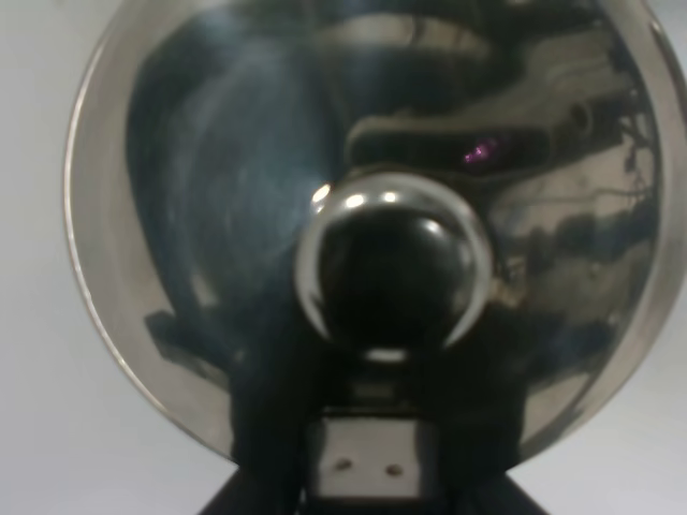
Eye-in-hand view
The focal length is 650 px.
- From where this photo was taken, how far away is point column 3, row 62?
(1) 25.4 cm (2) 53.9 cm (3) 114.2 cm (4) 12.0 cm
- 1
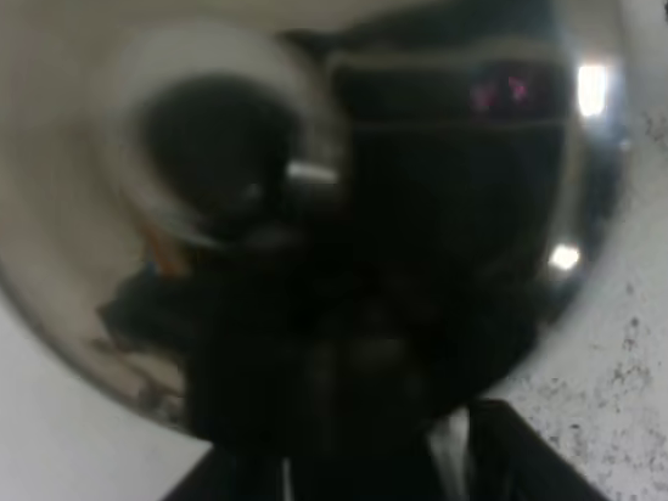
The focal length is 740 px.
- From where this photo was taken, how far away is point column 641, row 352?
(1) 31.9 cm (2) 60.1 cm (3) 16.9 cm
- 3
